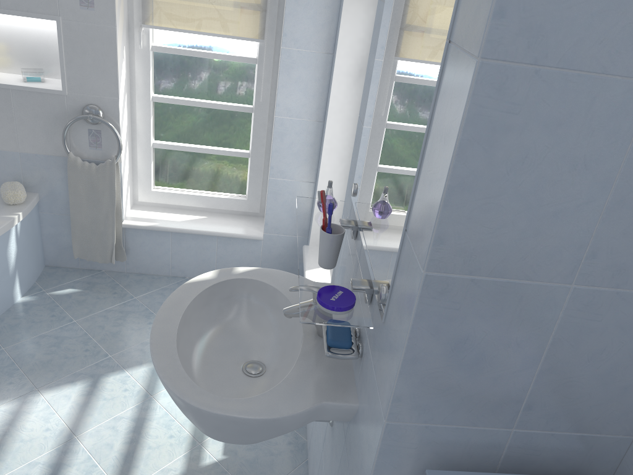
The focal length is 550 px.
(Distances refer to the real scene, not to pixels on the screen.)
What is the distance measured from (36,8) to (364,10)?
147cm

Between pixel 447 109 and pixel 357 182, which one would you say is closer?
pixel 447 109

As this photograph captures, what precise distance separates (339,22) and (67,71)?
1305mm

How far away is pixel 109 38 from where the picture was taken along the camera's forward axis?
2.54 m

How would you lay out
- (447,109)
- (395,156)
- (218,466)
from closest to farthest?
(447,109)
(395,156)
(218,466)

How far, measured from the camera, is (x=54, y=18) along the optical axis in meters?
2.49

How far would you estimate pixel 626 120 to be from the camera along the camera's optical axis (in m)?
0.77

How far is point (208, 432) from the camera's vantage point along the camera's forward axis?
1.32 metres

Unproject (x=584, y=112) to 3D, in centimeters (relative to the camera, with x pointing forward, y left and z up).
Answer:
(77, -37, 17)

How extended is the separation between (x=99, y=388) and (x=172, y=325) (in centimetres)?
112

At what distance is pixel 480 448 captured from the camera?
1080 mm

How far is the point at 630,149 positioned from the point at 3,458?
2.19 m

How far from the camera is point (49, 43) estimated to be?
272cm

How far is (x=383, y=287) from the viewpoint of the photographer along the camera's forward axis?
1.11 meters

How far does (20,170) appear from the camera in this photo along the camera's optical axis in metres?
2.82

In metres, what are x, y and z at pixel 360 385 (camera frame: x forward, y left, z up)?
(1.28, -0.10, -0.34)

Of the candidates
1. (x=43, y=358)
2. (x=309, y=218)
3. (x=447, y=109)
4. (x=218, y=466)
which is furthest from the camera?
(x=43, y=358)

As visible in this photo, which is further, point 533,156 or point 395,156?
point 395,156

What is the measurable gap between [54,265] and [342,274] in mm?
2380

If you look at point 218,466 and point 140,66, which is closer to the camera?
point 218,466

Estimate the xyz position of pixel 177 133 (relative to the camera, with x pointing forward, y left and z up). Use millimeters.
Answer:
(2975, 753, 565)

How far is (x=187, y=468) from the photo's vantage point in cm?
205

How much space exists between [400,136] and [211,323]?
2.83ft
